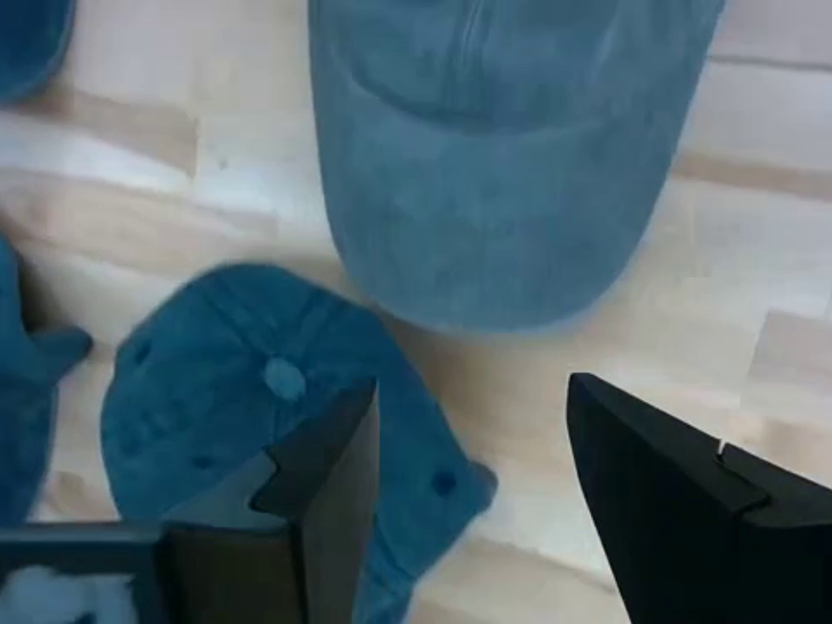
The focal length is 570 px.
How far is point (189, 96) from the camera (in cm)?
27.3
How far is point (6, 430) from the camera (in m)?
0.320
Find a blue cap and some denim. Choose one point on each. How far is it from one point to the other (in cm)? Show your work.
Blue cap: at (501, 106), depth ≈ 19.2 cm
Denim: at (236, 363), depth ≈ 22.5 cm
Difference in the image plane ≈ 13.7 cm
Depth difference = 22.5 - 19.2 = 3.3 cm
Distance = sqrt(difference in the image plane^2 + depth difference^2) = sqrt(13.7^2 + 3.3^2) = 14.1 cm
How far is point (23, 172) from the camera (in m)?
0.311
